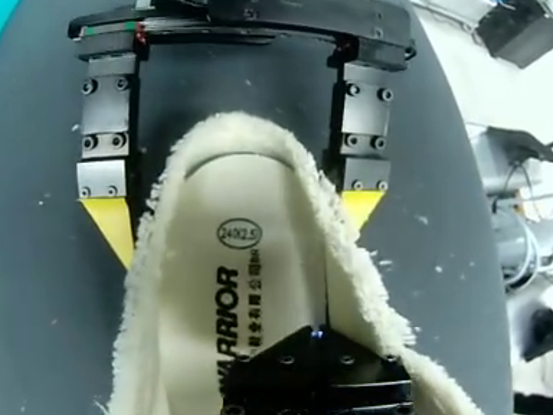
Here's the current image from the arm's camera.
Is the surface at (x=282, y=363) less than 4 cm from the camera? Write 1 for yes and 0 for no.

0

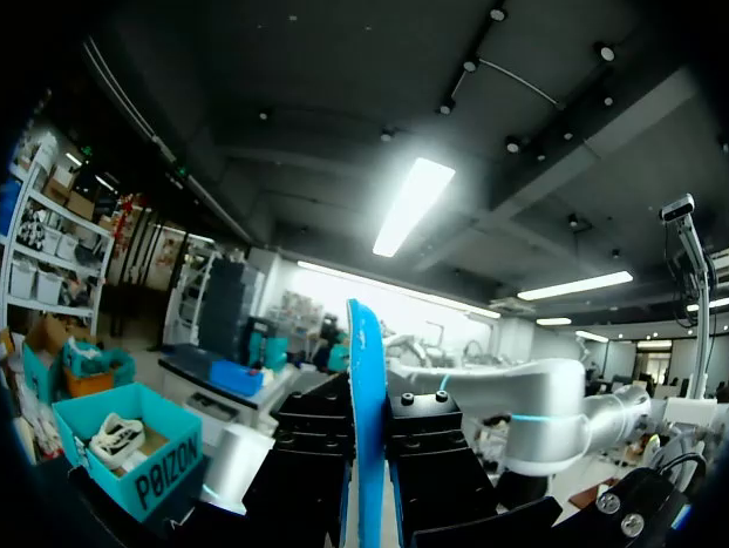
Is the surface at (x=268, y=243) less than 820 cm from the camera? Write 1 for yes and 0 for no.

1

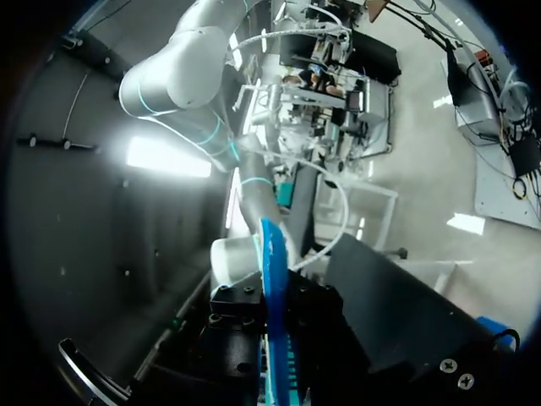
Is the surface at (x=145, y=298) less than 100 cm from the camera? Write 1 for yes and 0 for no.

0

